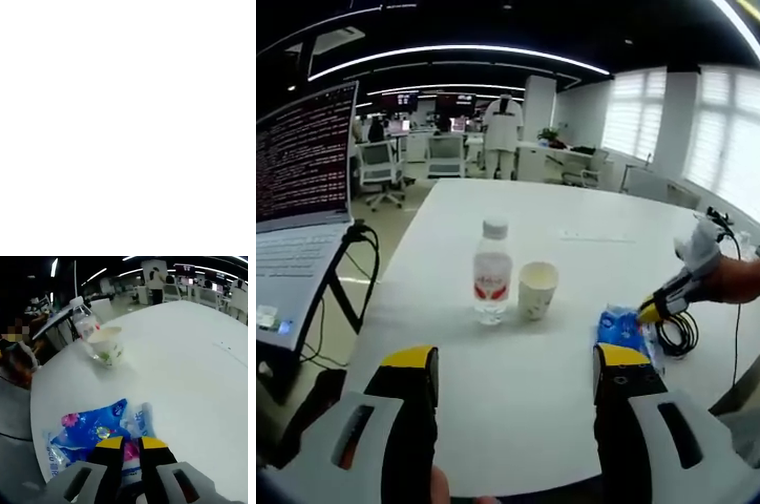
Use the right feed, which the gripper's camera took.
(1) Which of the two, the point at (566, 137) or the point at (498, 286), is further from the camera?
Solution: Comparing how far the point at (566, 137) and the point at (498, 286) are from the camera, the farther is the point at (566, 137).
(2) How far is the paper cup located at (539, 290) from me, looking through this camera? Measure in mm.
Solution: The distance between the lens and the paper cup located at (539, 290) is 326 mm.
(3) What's the distance to the point at (561, 82) from the camera position? Measure in mm.
Solution: Relative to the camera, the point at (561, 82) sits at a depth of 4999 mm.
